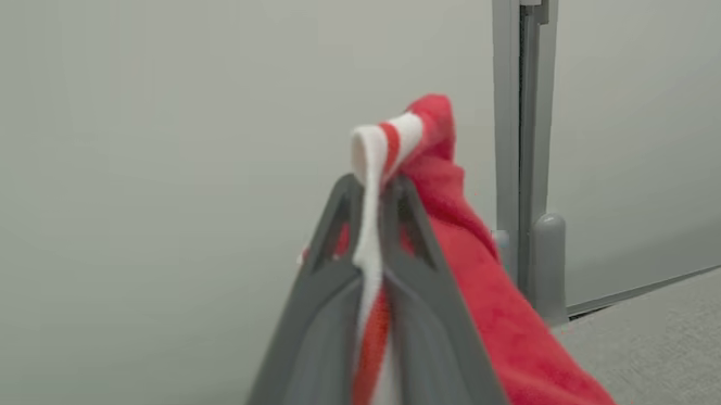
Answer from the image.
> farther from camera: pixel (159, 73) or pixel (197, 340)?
Pixel (197, 340).
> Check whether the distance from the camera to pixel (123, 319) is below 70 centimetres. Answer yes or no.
Yes.
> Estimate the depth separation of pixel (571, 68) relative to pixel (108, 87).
7.9 centimetres.
